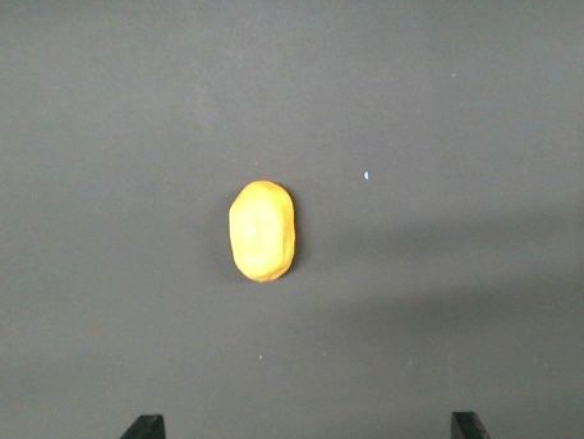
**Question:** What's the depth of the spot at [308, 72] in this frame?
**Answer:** Somewhere near 468 millimetres.

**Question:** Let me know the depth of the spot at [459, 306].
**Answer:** Somewhere near 491 millimetres.

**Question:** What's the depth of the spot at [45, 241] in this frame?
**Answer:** About 516 millimetres from the camera.

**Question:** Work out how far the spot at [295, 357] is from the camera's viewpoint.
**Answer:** Depth: 515 millimetres.

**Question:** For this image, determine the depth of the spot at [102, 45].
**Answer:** It's 480 millimetres away.

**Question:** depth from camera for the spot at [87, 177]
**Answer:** Looks like 501 millimetres.

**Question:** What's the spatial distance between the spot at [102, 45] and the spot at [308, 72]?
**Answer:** They're about 188 millimetres apart.

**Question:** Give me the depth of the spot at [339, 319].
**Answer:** I'd say 504 millimetres.

